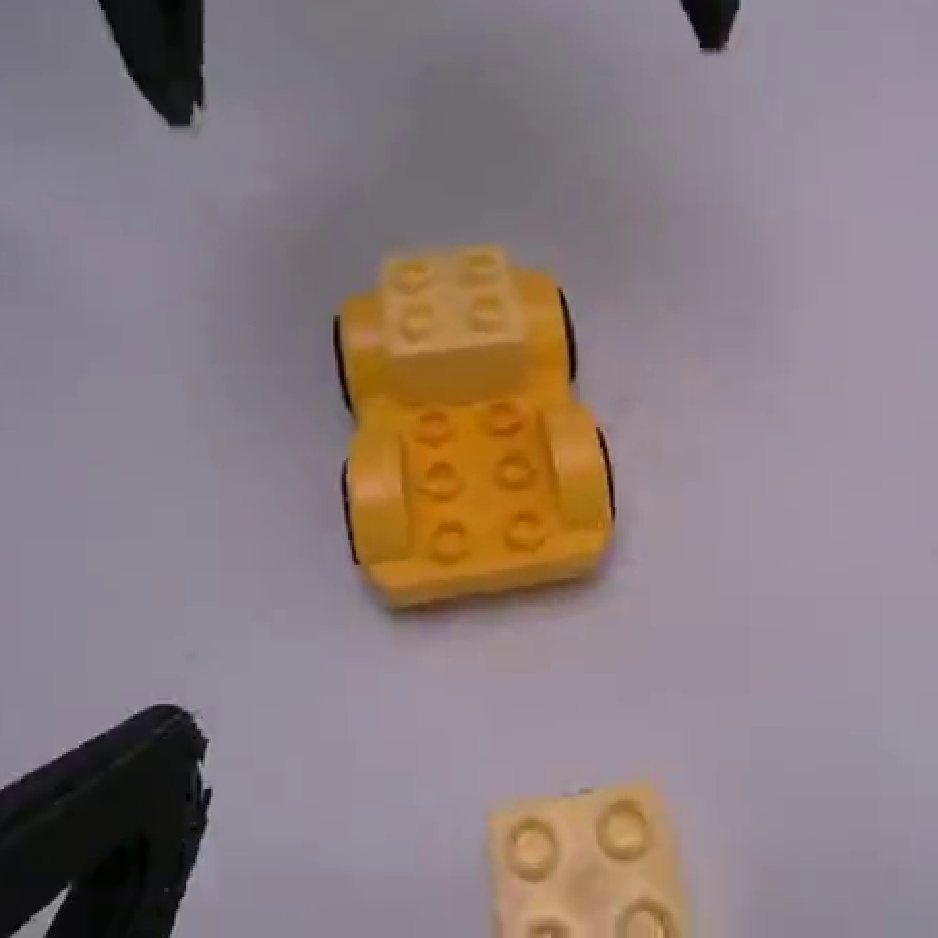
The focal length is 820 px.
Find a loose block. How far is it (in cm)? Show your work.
Location: (589, 864)
Edges: (491, 872), (677, 859)
Apparent size = sqrt((677 - 491)**2 + (872 - 859)**2) = 186 px
Physical size ~ 3.2 cm
Depth = focal length * physical size / apparent size = 820 * 3.2 / 186 = 14.1 cm
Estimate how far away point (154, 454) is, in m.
0.213
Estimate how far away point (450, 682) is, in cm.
17.8
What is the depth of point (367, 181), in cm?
28.8
